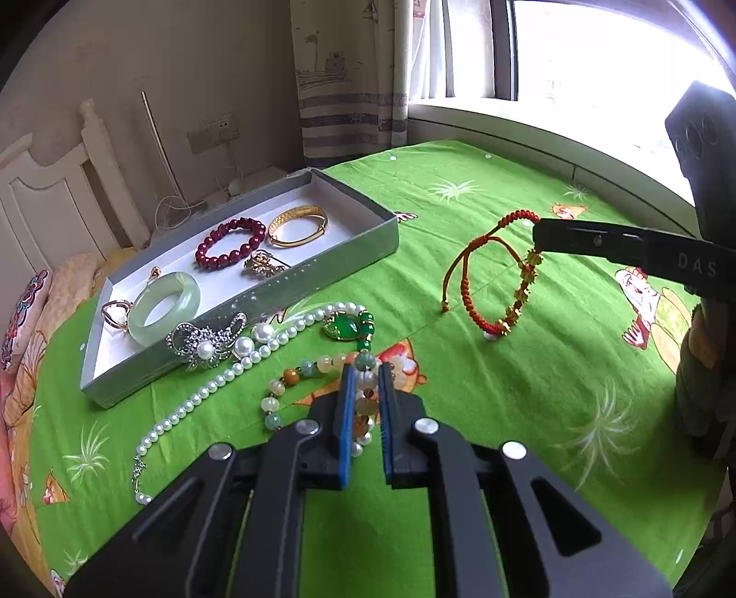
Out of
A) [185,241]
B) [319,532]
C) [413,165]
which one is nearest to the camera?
[319,532]

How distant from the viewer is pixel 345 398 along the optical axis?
0.306 feet

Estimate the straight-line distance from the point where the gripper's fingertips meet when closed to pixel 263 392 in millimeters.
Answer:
68

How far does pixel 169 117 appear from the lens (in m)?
0.59

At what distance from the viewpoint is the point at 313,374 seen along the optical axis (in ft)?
0.51

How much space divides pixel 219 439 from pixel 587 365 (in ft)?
0.75

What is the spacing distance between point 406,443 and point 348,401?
0.03 metres

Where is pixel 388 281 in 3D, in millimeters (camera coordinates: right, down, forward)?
(15, -16, 205)

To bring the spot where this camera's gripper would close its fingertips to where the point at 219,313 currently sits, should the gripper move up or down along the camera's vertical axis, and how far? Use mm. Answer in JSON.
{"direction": "up", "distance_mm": 28}

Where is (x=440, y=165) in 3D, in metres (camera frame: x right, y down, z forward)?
(0.103, -0.195, 0.357)

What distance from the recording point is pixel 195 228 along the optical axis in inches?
10.63

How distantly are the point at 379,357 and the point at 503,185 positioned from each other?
277mm

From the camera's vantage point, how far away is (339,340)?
17.5cm

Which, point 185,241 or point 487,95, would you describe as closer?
point 185,241

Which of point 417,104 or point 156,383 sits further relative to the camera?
point 417,104

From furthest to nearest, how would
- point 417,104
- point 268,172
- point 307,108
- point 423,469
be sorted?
point 268,172
point 307,108
point 417,104
point 423,469

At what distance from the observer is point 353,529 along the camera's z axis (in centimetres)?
9.9

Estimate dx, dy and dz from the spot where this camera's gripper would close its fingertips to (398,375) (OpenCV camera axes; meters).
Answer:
(0.018, 0.005, 0.023)

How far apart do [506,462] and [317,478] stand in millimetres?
51

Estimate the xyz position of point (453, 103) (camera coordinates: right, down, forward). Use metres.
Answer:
(0.189, -0.437, 0.486)

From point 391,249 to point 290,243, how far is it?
0.302ft

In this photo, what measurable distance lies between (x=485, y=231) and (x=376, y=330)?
140 mm

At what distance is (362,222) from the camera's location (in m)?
0.25

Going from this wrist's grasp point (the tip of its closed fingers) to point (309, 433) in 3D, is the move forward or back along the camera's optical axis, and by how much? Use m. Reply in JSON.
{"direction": "back", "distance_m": 0.056}

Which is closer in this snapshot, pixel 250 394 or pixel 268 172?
pixel 250 394

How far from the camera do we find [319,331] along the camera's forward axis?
0.595 ft

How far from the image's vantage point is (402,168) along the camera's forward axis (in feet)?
1.17
